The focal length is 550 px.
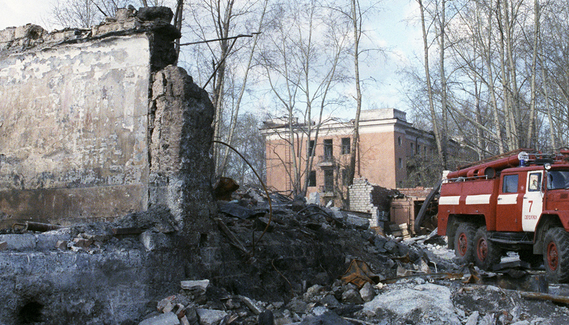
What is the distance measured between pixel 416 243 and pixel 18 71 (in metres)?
13.3

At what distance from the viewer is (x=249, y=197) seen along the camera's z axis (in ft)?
41.3

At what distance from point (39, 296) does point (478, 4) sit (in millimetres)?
20499

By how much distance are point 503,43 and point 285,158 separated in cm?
2524

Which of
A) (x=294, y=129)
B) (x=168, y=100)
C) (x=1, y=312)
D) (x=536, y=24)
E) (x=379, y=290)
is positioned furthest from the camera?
(x=294, y=129)

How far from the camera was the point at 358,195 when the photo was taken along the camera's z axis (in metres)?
24.9

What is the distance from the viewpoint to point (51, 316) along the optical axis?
16.8ft

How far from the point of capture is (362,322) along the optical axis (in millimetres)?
6087

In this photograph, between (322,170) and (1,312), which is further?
(322,170)

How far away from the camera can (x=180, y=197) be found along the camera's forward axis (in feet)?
21.3

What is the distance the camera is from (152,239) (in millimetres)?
6125

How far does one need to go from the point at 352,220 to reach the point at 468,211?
301 cm

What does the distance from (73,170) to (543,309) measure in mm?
6253

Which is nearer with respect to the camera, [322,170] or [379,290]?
[379,290]

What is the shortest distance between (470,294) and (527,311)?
761 mm

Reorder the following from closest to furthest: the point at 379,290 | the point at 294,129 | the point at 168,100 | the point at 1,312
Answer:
the point at 1,312
the point at 168,100
the point at 379,290
the point at 294,129

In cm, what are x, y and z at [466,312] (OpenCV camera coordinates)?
(226, 186, 680)

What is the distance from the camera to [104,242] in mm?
5879

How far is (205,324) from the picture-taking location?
5.70m

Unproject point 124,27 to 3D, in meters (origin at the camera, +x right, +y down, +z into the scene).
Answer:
(-2.03, -1.72, 7.00)

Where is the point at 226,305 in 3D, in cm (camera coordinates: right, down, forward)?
(-65, 159, 624)

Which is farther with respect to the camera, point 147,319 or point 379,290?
point 379,290

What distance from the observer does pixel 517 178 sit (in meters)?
10.5
